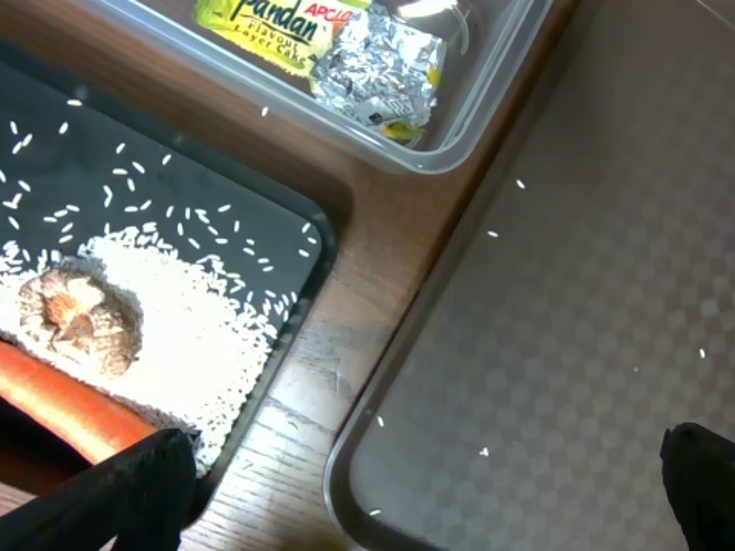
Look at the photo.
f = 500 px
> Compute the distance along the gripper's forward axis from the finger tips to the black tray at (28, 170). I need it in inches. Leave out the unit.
7.4
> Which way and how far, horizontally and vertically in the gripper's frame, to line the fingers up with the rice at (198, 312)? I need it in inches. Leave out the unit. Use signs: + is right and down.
-5.1, 2.7
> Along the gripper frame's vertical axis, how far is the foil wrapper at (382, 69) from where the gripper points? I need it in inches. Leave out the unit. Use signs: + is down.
-2.1
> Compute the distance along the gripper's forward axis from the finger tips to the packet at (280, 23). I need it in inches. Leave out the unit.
8.9
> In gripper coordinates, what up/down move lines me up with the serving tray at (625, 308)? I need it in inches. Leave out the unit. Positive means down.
3.4
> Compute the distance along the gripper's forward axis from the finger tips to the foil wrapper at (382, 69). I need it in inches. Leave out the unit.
8.8
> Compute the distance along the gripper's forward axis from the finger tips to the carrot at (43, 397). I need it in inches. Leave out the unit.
5.0
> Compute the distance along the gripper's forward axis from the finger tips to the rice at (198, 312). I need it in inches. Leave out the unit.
6.6
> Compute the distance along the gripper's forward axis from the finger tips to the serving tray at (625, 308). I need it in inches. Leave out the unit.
8.1
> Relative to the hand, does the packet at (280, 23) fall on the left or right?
left
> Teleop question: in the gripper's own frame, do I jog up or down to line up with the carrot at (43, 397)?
down
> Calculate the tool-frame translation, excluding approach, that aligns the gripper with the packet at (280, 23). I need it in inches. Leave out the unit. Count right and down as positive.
-3.1, -3.1
